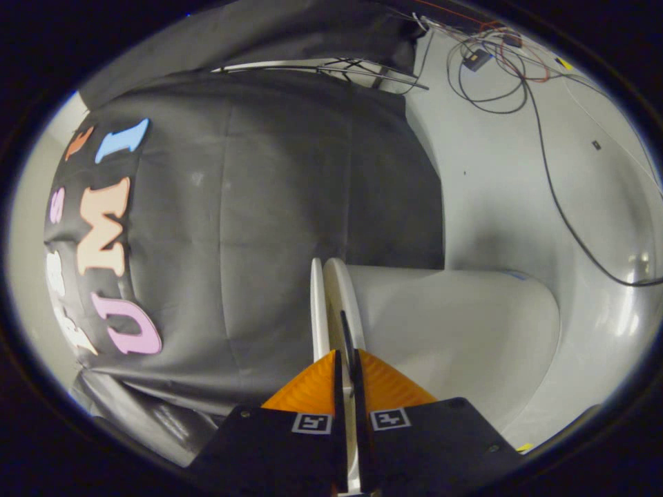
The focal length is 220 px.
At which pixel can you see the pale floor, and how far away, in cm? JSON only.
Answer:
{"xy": [492, 179], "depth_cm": 29.0}

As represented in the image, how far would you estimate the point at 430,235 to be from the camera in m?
0.490

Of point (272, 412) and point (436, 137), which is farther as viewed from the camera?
point (436, 137)

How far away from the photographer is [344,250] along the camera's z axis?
50.6cm

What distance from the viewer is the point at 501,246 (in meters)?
0.286

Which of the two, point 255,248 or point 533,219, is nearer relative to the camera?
point 533,219

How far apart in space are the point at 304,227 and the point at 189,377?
78.3 centimetres

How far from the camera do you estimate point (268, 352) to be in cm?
57.2

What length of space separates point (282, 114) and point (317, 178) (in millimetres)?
221

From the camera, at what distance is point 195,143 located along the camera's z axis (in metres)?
0.445

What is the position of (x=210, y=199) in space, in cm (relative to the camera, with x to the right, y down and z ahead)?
(-30.1, -14.0, 48.1)

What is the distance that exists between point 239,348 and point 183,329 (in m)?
0.196

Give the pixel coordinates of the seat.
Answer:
(342, 303)

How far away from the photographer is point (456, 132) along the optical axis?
0.357 meters

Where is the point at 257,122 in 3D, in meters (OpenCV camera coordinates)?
(-0.190, -0.356, 0.441)

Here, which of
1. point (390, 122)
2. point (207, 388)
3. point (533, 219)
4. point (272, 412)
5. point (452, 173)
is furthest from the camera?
point (207, 388)

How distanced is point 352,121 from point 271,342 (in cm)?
71.5

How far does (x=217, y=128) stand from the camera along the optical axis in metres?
0.435

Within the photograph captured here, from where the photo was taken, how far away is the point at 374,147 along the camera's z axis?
47.6 cm

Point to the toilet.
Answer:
(452, 325)
